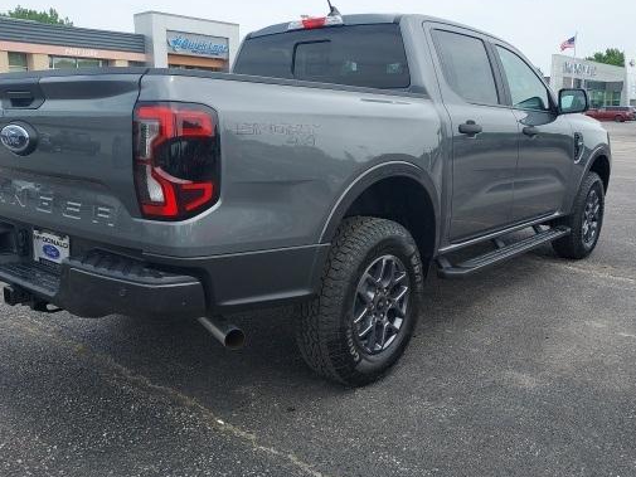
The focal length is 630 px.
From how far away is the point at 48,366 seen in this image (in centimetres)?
338

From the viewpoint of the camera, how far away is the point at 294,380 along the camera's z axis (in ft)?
10.6

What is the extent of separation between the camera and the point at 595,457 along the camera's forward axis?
254 centimetres

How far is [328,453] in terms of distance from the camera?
2569 mm

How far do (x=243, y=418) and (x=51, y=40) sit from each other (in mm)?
33214

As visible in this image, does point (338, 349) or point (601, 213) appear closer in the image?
point (338, 349)

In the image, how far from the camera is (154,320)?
241 cm

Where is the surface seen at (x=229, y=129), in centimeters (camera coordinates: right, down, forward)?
(-32, -40, 231)

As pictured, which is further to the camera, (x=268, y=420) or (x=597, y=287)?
(x=597, y=287)

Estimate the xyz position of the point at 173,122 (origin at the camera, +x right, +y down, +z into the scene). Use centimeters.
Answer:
(-51, -41, 222)

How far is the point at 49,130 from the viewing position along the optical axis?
2.60 metres

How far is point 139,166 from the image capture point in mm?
2286

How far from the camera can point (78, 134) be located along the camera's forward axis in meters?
2.47

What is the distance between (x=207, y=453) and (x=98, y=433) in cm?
50

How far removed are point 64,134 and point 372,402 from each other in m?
1.80

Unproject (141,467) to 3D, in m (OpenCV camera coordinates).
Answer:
(-0.68, 0.89, 2.49)

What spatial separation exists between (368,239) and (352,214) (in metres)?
0.27

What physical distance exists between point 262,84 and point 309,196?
1.60 ft

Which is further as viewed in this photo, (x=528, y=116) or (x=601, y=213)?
(x=601, y=213)

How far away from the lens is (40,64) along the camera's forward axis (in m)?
31.5

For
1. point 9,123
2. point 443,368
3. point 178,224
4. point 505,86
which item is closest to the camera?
point 178,224

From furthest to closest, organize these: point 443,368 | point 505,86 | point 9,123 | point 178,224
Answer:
point 505,86
point 443,368
point 9,123
point 178,224

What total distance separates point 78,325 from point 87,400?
1093mm
